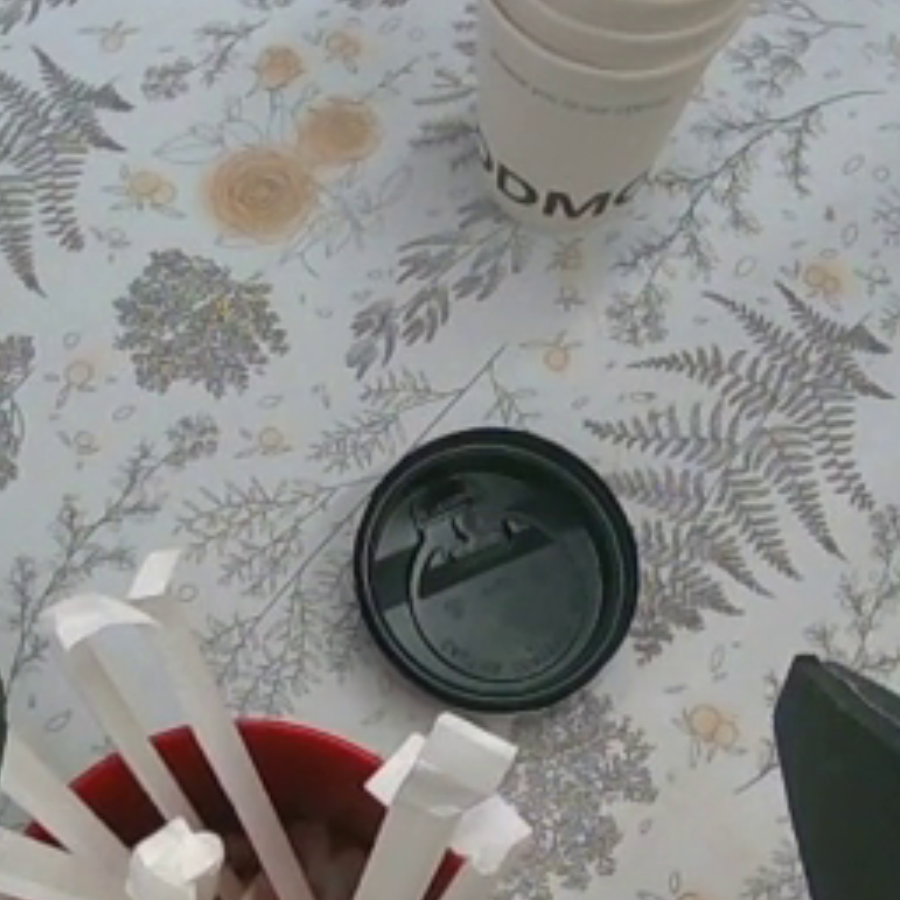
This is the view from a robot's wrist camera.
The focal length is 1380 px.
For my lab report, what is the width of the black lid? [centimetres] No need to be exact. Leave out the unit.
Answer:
9
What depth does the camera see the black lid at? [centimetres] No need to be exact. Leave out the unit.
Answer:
45
